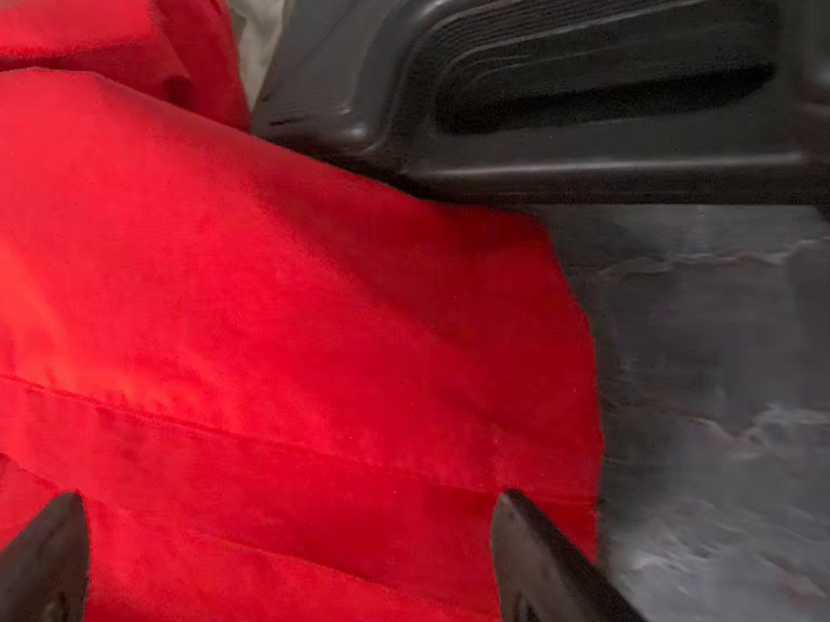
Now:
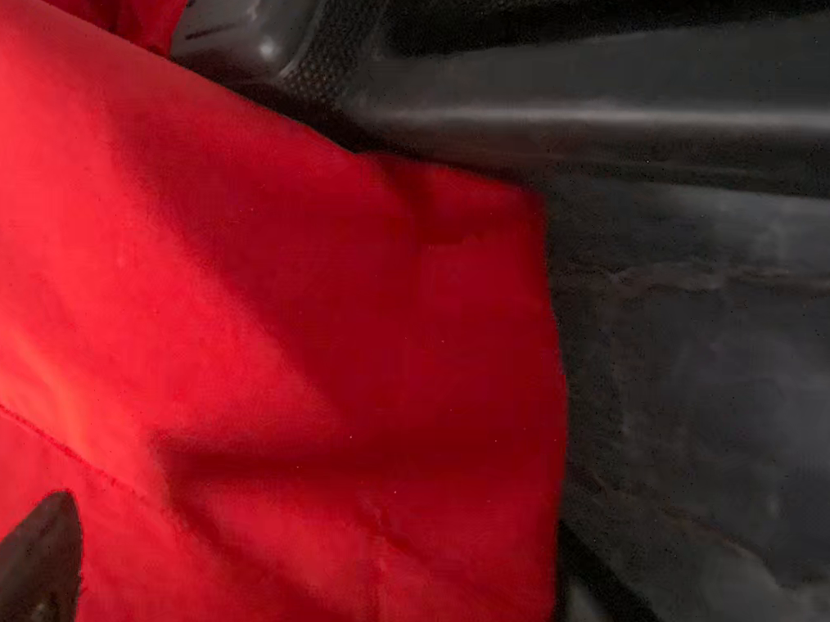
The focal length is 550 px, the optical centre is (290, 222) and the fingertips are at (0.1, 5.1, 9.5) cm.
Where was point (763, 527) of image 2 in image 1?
[716, 405]
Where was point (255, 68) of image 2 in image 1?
[345, 145]
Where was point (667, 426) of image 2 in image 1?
[651, 359]
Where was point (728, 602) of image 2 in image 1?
[702, 453]
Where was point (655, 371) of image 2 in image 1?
[637, 327]
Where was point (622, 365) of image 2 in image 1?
[616, 327]
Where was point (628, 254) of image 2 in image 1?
[609, 256]
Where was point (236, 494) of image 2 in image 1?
[382, 427]
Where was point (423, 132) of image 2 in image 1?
[478, 182]
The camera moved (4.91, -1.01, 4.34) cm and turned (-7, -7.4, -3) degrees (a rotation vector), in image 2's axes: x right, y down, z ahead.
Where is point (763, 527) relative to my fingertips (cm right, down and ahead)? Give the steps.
Match in image 1: (716, 405)
Lens distortion: small
With the camera's turn undone = (716, 405) rotated by (7, 7.4, 3) degrees = (813, 375)
Shift in y = 375 - 527 = -152 px
Pixels from centre = 375 - 222 = 153 px
Depth = (focal length * move down - pixels from centre * move ahead) / shift = (550 * (-1.01) - 153 * 4.34) / (-152) = (-555.5 - 664.02) / (-152) = -1219.52 / (-152) = 8.0 cm
Right of the camera: about 6.9 cm
Down from the camera: about 4.2 cm
Offset = (right, down, depth) - fingertips = (6.9, 4.2, 8.0) - (0.1, 5.1, 9.5) = (6.8, -0.9, -1.5) cm
Between the fingers? no
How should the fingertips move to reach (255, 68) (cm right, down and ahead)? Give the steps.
Match in image 1: (345, 145)
Lens distortion: small
With the camera's turn undone = (345, 145) rotated by (7, 7.4, 3) degrees = (426, 77)
Shift in x = 426 - 255 = 171 px
Pixels from centre = 426 - 290 = 136 px
Depth = (focal length * move right - pixels from centre * move ahead) / shift = (550 * 4.91 - 136 * 4.34) / 171 = (2700.5 - 590.24) / 171 = 2110.26 / 171 = 12.3 cm
Right of the camera: about -0.8 cm
Down from the camera: about -3.2 cm
Offset = (right, down, depth) - fingertips = (-0.8, -3.2, 12.3) - (0.1, 5.1, 9.5) = (-0.9, -8.3, 2.8) cm
Between the fingers? no
